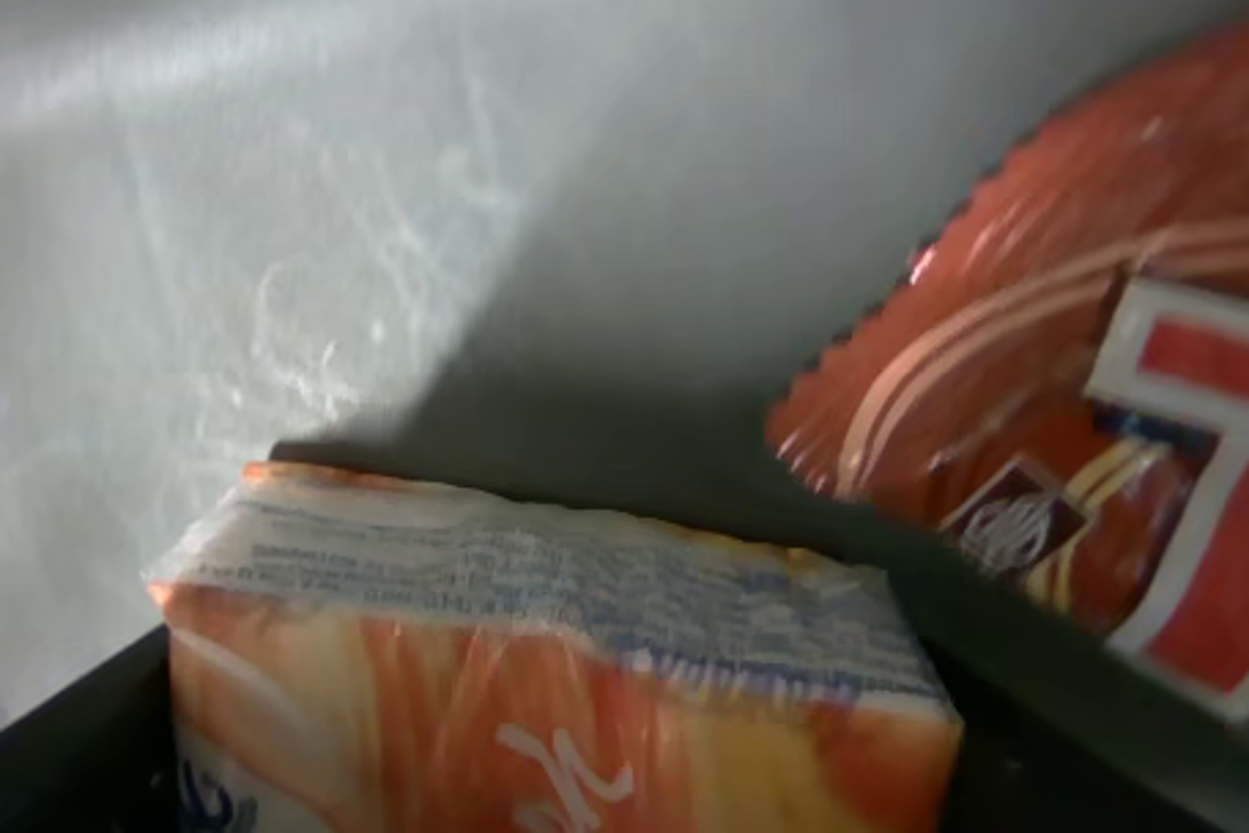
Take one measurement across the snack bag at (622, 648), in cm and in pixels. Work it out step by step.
Physical span ~ 6.2 cm
Endpoints: (171, 648), (916, 648)
Span in pixels = 916 - 171 = 745 px
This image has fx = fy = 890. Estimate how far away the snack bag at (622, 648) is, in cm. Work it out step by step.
Depth = focal length * physical span / span in pixels = 890 * 6.2 / 745 = 7.4 cm
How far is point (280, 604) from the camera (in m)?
0.071
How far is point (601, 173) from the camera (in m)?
0.088
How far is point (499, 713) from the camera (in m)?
0.069
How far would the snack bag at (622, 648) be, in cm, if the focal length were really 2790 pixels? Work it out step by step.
Depth = focal length * physical span / span in pixels = 2790 * 6.2 / 745 = 23.2 cm
